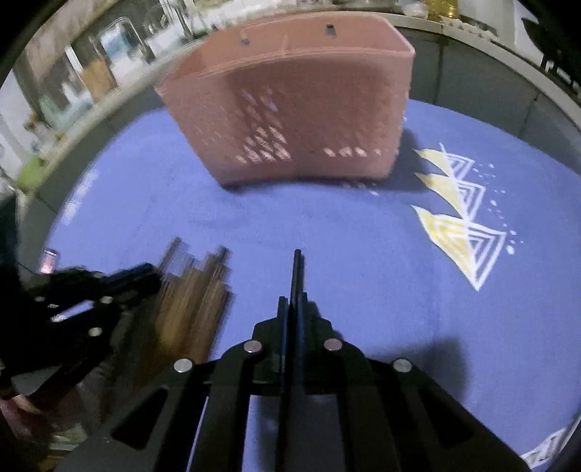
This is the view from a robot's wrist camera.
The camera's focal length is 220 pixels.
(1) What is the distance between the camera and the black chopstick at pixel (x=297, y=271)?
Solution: Close to 13.8 cm.
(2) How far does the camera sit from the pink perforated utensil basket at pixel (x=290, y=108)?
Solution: Maybe 11.5 cm.
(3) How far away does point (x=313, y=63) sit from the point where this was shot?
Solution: About 8.6 cm from the camera.
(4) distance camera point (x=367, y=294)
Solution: 12.7 cm or so.
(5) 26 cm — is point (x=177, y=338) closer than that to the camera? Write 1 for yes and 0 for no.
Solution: 1
